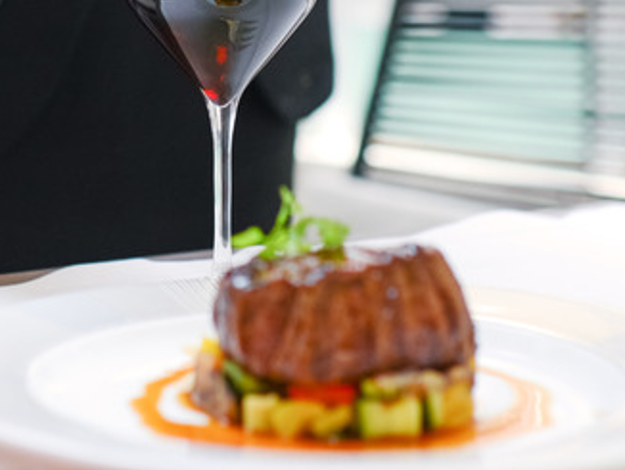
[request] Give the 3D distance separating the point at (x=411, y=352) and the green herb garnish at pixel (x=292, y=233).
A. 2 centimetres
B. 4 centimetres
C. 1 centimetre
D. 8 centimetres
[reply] D. 8 centimetres
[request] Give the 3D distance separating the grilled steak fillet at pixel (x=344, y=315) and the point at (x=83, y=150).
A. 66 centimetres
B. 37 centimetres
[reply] A. 66 centimetres
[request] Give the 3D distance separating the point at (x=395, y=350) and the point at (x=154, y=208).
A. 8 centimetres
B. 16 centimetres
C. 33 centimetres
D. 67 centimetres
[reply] D. 67 centimetres
